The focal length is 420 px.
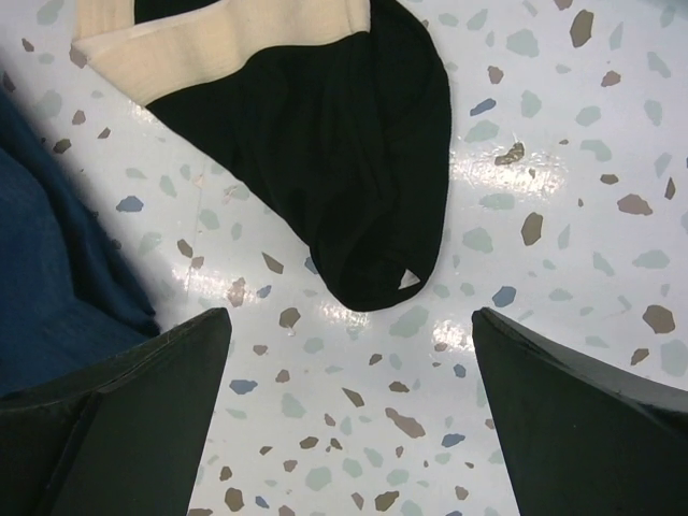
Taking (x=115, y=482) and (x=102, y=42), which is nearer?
(x=115, y=482)

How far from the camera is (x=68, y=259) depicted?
10.76 inches

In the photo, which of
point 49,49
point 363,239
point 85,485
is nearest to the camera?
point 85,485

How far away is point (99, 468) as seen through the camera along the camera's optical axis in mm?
74

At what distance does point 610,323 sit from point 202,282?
0.268 metres

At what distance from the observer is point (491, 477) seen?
0.287 meters

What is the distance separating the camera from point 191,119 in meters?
0.267

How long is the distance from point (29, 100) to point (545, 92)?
335 mm

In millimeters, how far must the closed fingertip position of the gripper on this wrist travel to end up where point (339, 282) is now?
109

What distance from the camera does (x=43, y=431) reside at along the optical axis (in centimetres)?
6.1

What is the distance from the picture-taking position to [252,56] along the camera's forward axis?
250mm

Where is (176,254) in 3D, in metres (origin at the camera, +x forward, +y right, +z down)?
(0.287, -0.120, -0.007)

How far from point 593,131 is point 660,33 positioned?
0.208 ft

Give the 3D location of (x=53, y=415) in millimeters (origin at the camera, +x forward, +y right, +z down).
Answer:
(63, -45, 23)

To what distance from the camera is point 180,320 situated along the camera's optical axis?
293 mm

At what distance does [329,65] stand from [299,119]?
3.7 centimetres

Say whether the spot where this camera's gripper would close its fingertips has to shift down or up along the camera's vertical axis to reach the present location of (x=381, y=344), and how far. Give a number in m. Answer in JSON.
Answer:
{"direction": "down", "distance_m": 0.035}

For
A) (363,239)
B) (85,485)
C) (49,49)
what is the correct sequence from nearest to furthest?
(85,485) → (363,239) → (49,49)

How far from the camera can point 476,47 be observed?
0.252m

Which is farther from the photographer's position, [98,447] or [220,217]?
[220,217]

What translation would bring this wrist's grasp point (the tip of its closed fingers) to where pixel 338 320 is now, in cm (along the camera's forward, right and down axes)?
(13.3, -0.8, 2.0)

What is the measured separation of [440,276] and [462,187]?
5.8 cm

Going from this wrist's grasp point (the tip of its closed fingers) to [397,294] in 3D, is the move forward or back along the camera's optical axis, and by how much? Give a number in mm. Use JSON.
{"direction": "forward", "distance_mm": 119}

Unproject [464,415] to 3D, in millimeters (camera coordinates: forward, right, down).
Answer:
(283, 75, 101)

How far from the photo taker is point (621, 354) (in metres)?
0.268

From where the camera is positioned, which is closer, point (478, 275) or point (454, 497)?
point (478, 275)

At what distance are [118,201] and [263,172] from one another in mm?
114
